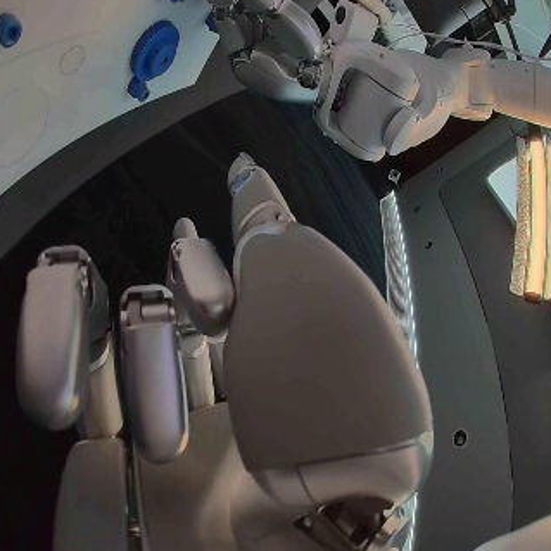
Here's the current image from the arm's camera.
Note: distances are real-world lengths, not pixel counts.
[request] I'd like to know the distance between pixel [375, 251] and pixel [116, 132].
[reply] 230.4 centimeters
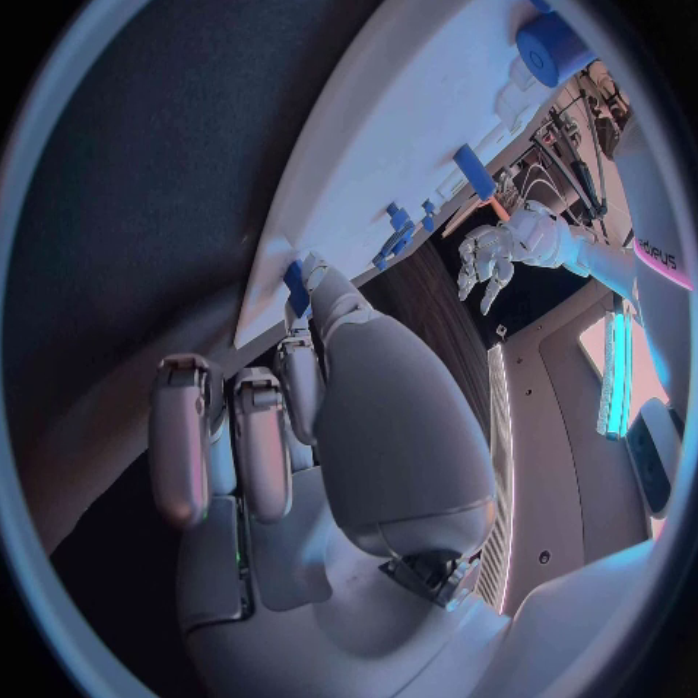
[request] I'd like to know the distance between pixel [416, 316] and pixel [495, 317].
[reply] 205.9 centimeters
